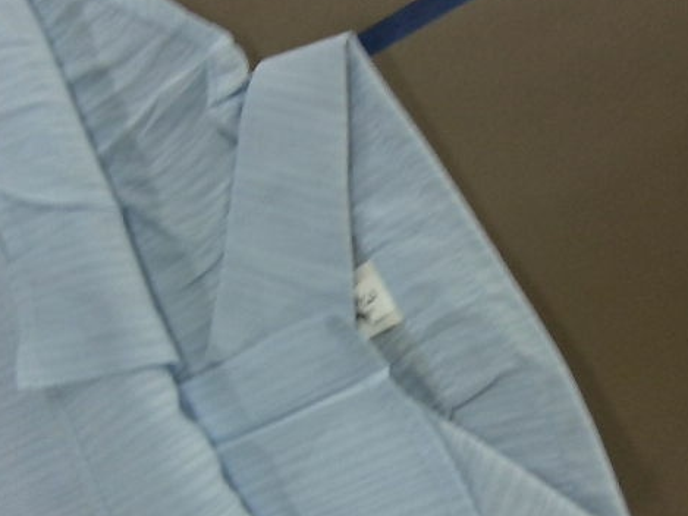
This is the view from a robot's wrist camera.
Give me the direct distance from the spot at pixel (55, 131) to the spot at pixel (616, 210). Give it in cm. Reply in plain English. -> The distance of the spot at pixel (55, 131) from the spot at pixel (616, 210) is about 22.3 cm.
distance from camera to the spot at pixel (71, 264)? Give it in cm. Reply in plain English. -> Seen from the camera, the spot at pixel (71, 264) lies at a depth of 28.6 cm.
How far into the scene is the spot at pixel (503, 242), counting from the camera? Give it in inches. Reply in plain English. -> From the viewpoint of this photo, the spot at pixel (503, 242) is 9.3 in away.
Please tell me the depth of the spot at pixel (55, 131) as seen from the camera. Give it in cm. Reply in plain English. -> Measured from the camera, the spot at pixel (55, 131) is 28.4 cm away.
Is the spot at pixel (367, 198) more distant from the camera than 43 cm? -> No.
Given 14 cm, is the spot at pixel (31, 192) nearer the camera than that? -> No.
